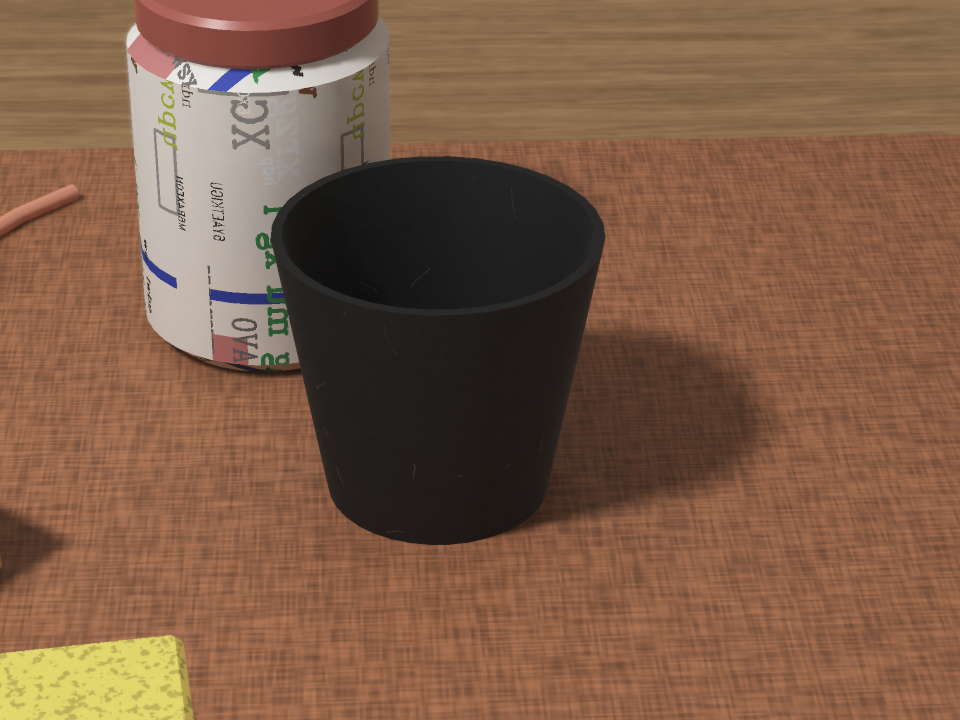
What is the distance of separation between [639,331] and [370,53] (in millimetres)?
132

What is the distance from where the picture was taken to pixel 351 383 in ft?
2.136

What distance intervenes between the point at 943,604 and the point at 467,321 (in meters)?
0.153

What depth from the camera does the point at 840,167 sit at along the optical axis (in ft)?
2.900

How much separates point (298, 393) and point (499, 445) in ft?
0.351

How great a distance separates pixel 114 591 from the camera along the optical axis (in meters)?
0.662

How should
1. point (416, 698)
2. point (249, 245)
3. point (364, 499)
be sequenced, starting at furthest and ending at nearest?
point (249, 245) > point (364, 499) > point (416, 698)

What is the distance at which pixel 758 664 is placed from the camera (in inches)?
25.09

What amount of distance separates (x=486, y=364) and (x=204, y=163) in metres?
0.128

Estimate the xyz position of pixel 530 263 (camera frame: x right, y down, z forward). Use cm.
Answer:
(1.5, -2.8, 70.3)

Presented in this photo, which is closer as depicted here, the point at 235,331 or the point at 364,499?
the point at 364,499

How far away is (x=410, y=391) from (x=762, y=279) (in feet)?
0.674

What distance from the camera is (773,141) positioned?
0.902m

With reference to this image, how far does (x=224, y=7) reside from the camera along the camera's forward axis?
0.706 m

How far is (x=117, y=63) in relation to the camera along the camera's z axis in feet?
8.375

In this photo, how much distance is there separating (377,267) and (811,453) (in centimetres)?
14.0

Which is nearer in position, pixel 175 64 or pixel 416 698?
pixel 416 698

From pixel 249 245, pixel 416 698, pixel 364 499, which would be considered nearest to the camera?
pixel 416 698

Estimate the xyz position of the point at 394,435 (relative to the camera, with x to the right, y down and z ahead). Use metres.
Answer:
(-0.023, 0.020, 0.657)

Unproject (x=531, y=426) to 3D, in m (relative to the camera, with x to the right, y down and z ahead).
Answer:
(0.014, 0.018, 0.666)

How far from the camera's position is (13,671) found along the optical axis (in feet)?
1.871

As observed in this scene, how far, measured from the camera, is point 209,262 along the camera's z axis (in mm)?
735

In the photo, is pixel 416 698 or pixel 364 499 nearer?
pixel 416 698
